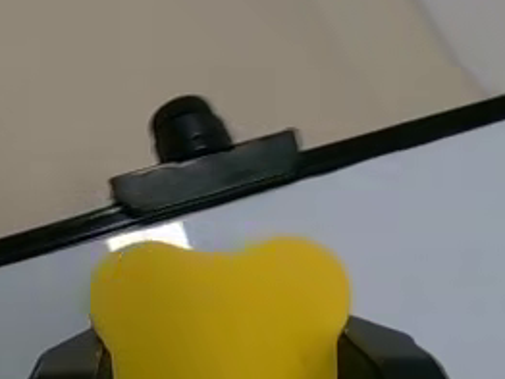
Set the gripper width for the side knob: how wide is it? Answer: Approximately 0.5 inches.
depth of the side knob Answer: Approximately 5.0 inches.
